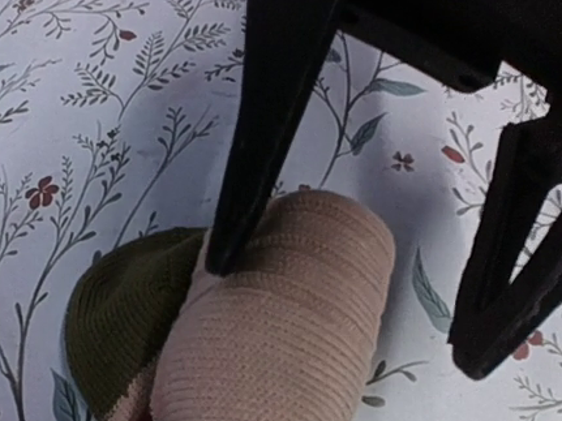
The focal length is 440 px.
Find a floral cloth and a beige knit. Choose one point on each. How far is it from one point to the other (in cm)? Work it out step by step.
Floral cloth: pixel (50, 119), depth: about 17.6 cm
Beige knit: pixel (264, 366), depth: about 8.1 cm
Difference across the image: about 12.0 cm
Depth difference = 17.6 - 8.1 = 9.5 cm
Straight-line distance = sqrt(difference across the image^2 + depth difference^2) = sqrt(12.0^2 + 9.5^2) = 15.3 cm
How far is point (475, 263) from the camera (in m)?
0.110
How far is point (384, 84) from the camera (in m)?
0.193
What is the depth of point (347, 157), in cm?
17.0
